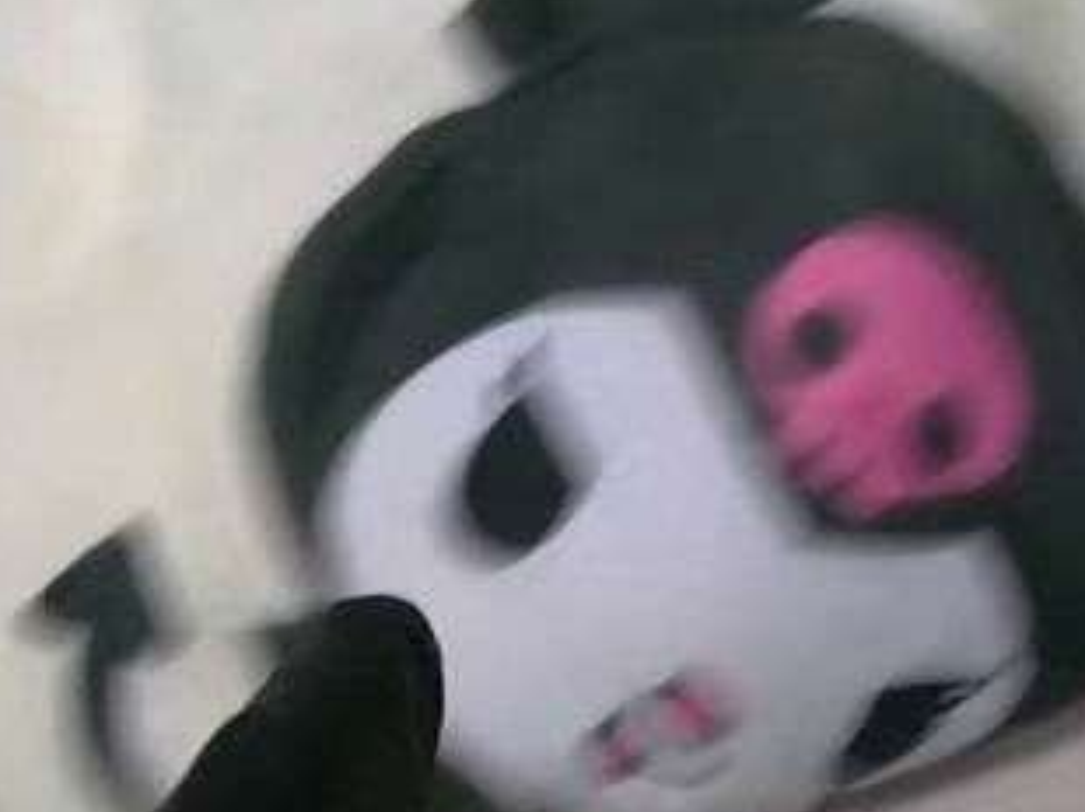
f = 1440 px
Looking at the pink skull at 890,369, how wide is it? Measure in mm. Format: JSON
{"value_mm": 34}

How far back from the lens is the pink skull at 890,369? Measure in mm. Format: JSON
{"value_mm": 189}

